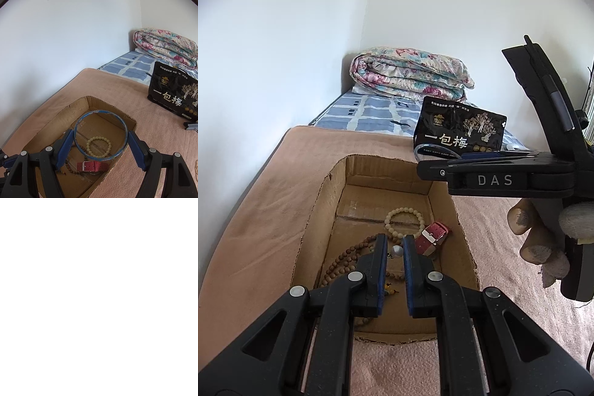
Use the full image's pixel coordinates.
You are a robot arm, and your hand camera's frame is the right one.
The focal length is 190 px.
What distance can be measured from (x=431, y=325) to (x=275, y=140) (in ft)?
1.592

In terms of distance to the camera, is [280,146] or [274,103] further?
[280,146]

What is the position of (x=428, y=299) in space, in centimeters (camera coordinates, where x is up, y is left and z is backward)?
(-4.4, -1.4, -7.3)

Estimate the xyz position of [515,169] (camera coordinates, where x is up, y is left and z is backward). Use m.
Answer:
(0.015, -0.065, -0.088)

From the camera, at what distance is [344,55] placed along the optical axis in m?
0.800

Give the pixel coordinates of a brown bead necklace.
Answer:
(344, 262)

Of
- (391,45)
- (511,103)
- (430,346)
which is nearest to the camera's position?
(430,346)

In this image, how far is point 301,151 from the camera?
0.387m

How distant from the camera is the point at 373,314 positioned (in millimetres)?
68

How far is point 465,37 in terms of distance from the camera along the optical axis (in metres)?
1.024

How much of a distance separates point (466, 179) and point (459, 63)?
1.119 m

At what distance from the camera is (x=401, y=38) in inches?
41.63

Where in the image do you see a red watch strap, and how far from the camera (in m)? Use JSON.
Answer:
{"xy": [431, 239], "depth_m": 0.207}

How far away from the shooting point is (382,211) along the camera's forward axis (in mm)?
295

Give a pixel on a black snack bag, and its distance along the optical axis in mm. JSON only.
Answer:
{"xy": [460, 131], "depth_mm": 429}

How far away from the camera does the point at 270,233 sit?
22.7 cm

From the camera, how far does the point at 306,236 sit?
0.176 meters

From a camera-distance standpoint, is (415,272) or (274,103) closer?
(415,272)

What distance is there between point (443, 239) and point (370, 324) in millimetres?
139

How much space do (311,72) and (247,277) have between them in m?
0.610

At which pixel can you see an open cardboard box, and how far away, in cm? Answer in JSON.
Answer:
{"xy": [320, 213], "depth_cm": 21.9}

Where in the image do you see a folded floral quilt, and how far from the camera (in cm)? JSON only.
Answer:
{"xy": [411, 73], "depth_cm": 89.3}

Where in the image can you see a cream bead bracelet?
(404, 221)
